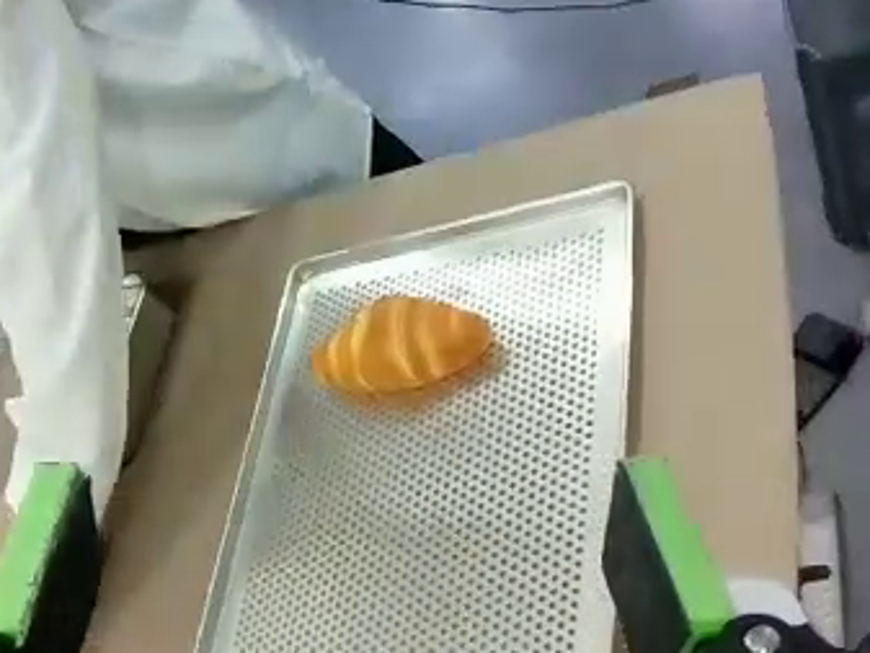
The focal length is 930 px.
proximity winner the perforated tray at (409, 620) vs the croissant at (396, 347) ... The perforated tray
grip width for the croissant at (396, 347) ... 64 mm
